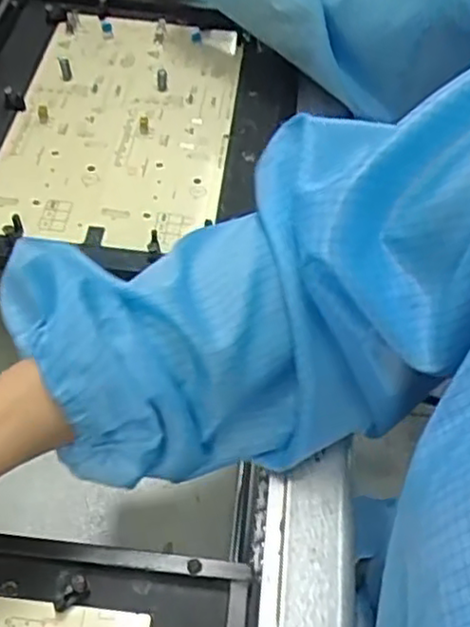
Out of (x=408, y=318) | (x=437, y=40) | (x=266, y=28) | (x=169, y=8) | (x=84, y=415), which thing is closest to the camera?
(x=84, y=415)

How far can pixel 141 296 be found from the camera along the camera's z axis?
31.3 cm

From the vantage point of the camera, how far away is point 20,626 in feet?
1.073

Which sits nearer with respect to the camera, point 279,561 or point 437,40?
point 279,561

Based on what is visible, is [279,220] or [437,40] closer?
[279,220]

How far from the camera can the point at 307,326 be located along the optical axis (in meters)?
0.334

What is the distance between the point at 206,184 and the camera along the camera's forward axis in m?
0.535

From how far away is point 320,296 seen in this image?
0.321 m

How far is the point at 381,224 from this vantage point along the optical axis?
1.060 ft

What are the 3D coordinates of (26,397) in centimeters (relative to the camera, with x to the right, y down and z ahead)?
(-8.8, 3.6, 28.9)

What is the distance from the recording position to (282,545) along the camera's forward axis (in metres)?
0.360

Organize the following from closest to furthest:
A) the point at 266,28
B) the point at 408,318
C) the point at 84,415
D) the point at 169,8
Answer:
the point at 84,415
the point at 408,318
the point at 266,28
the point at 169,8

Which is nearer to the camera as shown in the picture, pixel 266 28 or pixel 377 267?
pixel 377 267

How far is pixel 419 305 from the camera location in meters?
0.327

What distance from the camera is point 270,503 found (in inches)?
14.85

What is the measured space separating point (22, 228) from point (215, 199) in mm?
142

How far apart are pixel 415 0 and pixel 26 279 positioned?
36.0 centimetres

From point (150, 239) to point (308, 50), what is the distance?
0.213m

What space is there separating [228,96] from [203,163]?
8.3 cm

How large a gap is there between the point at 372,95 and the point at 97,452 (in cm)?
35.7

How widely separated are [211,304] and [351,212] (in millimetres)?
76

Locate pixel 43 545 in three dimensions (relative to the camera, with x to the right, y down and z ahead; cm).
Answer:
(-9.8, 11.9, 34.6)

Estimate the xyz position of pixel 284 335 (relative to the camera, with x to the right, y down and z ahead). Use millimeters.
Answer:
(24, 11, 340)
